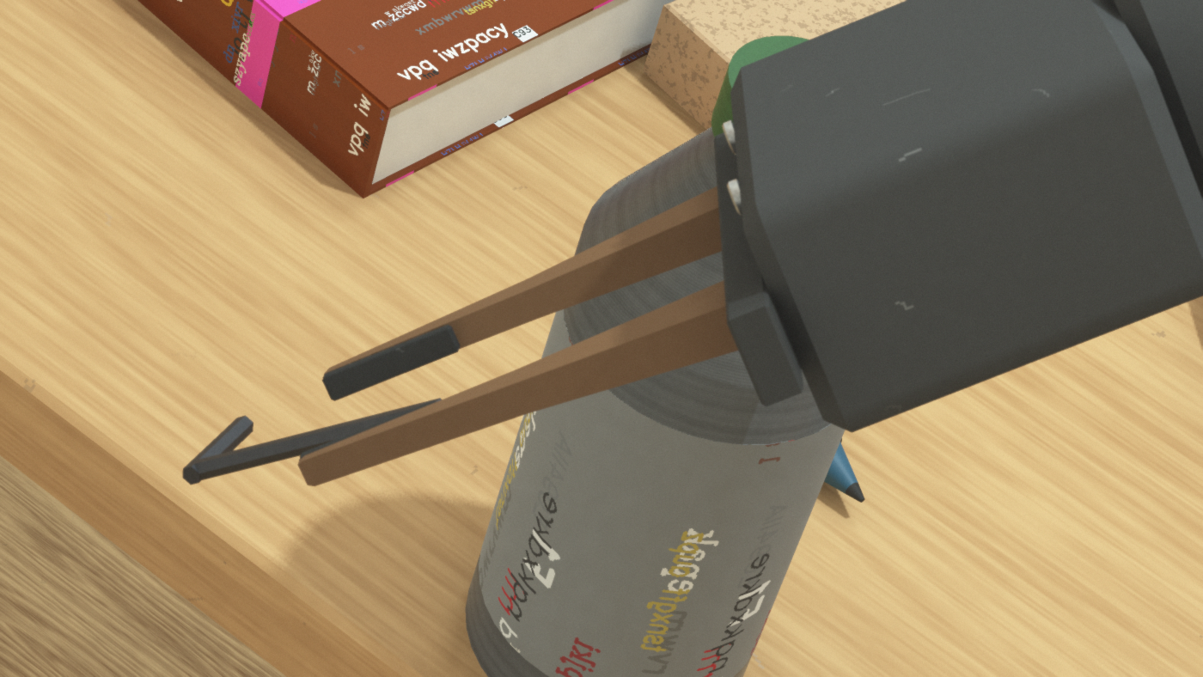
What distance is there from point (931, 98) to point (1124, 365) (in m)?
0.427

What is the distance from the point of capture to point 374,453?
0.486 meters

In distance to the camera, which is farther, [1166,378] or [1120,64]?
[1166,378]

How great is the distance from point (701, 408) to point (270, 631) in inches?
5.74

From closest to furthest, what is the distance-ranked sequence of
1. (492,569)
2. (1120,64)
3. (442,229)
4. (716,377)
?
(1120,64) < (716,377) < (492,569) < (442,229)

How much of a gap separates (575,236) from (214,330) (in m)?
0.102

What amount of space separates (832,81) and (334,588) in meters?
0.301

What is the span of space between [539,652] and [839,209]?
1.013 ft

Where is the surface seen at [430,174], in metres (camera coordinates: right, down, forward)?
(-0.043, -0.041, 0.875)

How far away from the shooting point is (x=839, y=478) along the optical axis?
2.694 ft

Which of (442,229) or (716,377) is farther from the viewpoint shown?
(442,229)

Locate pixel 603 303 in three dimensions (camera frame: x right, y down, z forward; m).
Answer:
(0.000, -0.007, 0.687)

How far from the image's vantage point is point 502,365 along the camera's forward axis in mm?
834

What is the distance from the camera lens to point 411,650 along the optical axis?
76.5cm

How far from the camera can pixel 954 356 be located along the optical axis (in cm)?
45.9

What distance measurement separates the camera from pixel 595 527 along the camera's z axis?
2.349 feet

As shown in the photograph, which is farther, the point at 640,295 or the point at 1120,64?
the point at 640,295

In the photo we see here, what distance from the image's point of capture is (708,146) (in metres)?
0.679

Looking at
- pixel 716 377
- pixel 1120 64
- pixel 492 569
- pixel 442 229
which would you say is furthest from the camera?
pixel 442 229

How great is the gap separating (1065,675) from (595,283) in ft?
1.035

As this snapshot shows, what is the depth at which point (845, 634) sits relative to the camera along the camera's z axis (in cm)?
79.8

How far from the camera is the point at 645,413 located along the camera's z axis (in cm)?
69.1

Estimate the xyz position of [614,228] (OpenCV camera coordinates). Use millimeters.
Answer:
(3, -22, 691)
